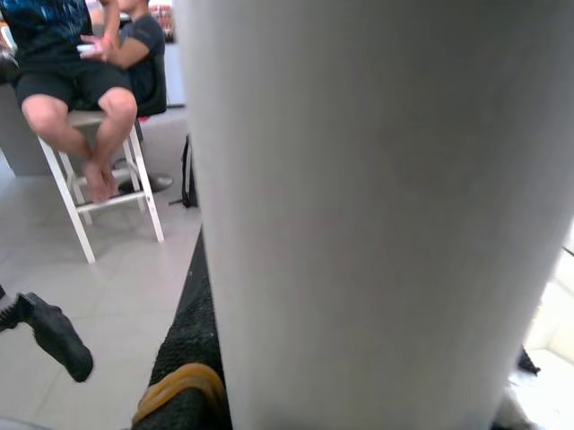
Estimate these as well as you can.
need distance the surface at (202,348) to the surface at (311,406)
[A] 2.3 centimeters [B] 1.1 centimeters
A
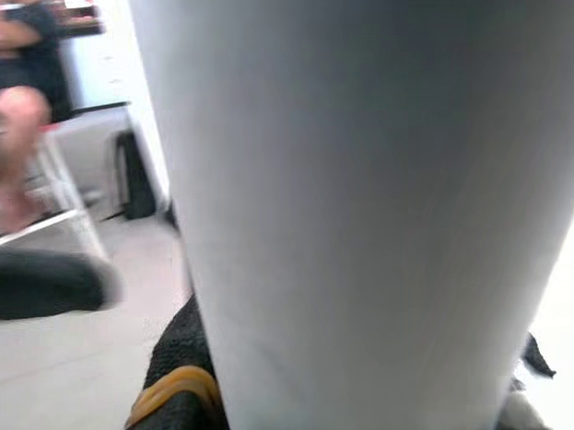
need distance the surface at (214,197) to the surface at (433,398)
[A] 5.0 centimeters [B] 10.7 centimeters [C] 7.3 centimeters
A
